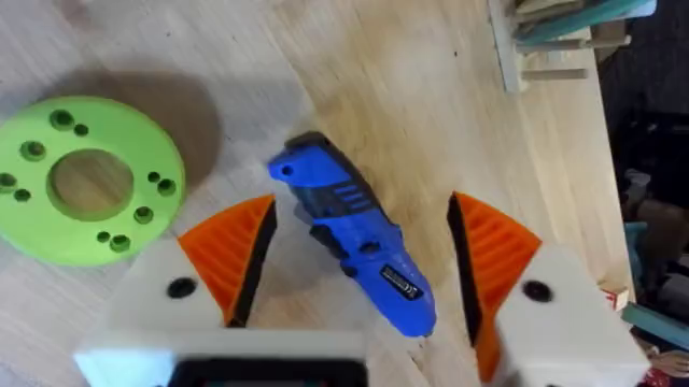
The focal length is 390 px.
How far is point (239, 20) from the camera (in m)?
0.24
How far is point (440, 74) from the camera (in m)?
0.33
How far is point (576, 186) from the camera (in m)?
0.48
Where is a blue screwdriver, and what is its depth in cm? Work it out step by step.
Location: (355, 249)
Edges: (335, 255), (387, 217)
Size in pixels = √((387 - 335)² + (255 - 217)²) = 64 px
True size ≈ 4.4 cm
Distance from the camera = focal length · true size / size in pixels = 390 · 4.4 / 64 = 26.8 cm
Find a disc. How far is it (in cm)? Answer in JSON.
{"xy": [87, 176], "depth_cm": 21.4}
